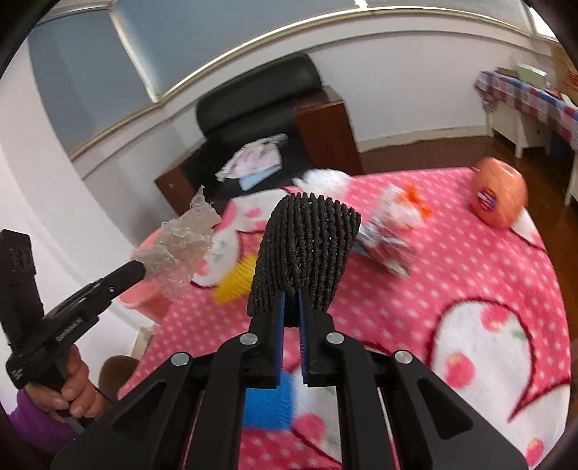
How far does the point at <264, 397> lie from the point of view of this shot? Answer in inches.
roughly 6.0 in

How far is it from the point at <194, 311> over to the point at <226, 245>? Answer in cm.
roughly 12.5 cm

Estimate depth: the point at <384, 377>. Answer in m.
roughly 0.062 m

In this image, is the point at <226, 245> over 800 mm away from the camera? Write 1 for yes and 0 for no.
0

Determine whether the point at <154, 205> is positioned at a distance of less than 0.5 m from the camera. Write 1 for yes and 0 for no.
0

